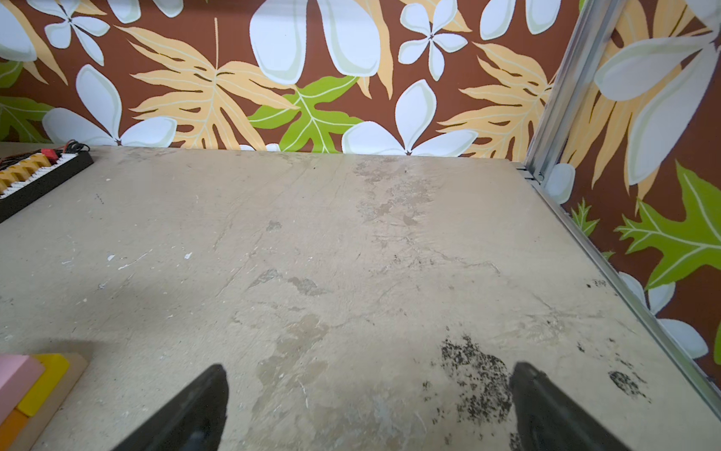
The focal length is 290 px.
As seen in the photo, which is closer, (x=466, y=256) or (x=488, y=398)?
(x=488, y=398)

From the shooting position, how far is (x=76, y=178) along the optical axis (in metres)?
0.390

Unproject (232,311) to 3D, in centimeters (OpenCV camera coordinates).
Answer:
(-10.5, 6.7, 24.2)

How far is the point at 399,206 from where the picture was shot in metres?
0.359

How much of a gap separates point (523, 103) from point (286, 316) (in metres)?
0.454

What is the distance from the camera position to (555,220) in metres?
0.343

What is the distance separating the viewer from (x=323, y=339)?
225 mm

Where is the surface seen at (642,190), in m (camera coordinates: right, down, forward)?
(0.322, -0.038, 0.316)

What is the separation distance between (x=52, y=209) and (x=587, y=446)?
0.493 meters

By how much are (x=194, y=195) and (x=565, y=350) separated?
0.416 m

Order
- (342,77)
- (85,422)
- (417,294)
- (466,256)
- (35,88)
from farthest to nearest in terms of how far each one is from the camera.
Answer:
(35,88)
(342,77)
(466,256)
(417,294)
(85,422)

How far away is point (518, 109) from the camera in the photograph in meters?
0.447

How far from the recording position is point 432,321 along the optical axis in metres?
0.238

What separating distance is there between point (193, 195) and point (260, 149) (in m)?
0.170

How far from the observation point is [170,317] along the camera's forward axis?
23.6 centimetres

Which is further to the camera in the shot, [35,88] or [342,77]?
[35,88]

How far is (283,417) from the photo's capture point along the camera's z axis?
7.31 inches

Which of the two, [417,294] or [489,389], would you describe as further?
[417,294]

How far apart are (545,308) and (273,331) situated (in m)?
0.230

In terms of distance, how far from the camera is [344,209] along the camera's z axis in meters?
0.351

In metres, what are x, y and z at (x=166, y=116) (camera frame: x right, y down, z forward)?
(-0.318, -0.169, 0.477)

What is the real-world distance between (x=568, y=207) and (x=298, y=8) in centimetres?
48.1

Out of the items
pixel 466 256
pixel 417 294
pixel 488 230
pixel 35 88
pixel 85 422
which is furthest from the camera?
pixel 35 88
